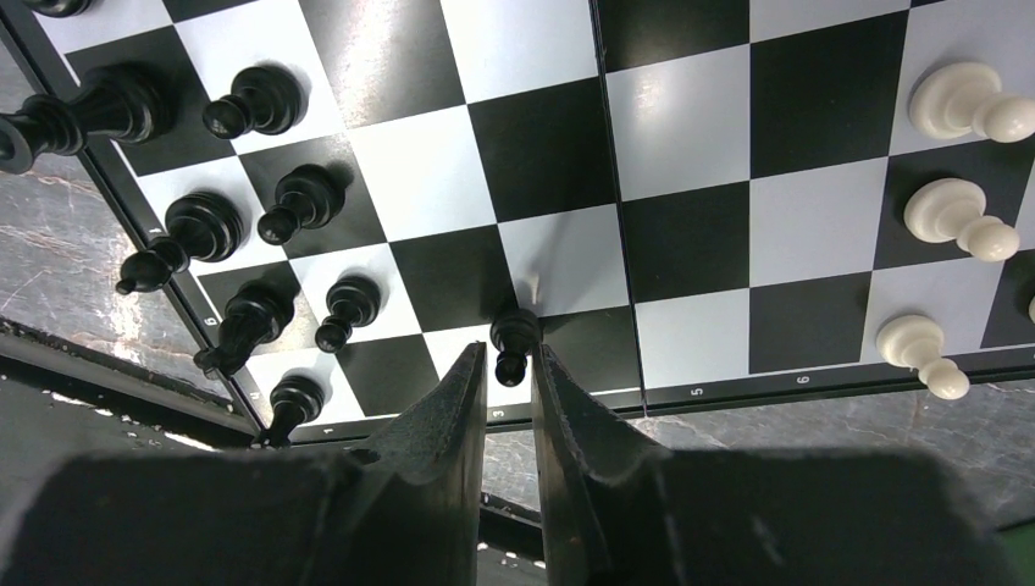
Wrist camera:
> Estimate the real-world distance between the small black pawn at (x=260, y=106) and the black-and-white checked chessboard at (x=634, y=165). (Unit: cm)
About 8.9cm.
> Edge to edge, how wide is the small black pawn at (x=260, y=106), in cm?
The small black pawn at (x=260, y=106): about 1.6cm.
